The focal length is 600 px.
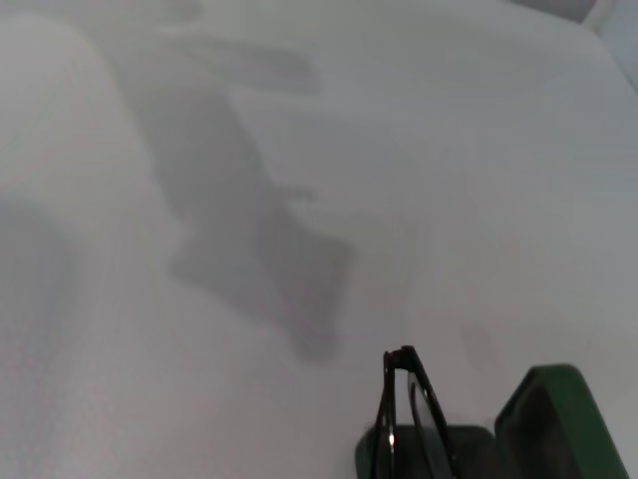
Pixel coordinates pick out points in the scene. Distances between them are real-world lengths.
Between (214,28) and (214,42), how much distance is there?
15mm

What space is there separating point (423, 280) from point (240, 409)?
12.5 cm

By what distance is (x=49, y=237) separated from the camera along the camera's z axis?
0.257 metres

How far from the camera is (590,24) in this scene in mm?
640

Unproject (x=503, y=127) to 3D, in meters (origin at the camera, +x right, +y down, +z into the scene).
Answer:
(0.130, -0.083, 0.445)

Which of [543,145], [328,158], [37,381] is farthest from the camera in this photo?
[543,145]

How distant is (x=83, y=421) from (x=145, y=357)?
3.3 centimetres

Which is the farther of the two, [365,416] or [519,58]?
[519,58]

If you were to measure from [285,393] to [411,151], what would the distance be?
0.643 ft

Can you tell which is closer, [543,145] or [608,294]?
[608,294]

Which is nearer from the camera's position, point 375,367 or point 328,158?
point 375,367

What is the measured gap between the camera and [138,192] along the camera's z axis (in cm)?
28.9

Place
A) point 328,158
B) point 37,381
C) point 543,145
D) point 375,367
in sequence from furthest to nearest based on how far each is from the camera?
point 543,145 > point 328,158 > point 375,367 > point 37,381

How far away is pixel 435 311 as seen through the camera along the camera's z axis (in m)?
0.307

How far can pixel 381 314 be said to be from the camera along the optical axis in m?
0.293

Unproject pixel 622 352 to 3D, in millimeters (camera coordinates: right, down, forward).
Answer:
(161, 61, 331)

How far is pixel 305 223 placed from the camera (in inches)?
12.36

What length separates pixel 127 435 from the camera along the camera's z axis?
0.217 meters

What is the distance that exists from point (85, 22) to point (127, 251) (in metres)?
0.165

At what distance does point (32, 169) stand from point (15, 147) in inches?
0.60

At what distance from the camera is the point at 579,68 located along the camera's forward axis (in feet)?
1.822

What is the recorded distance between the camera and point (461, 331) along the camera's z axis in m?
0.304

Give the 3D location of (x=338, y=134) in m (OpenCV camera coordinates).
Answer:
(0.008, -0.066, 0.371)
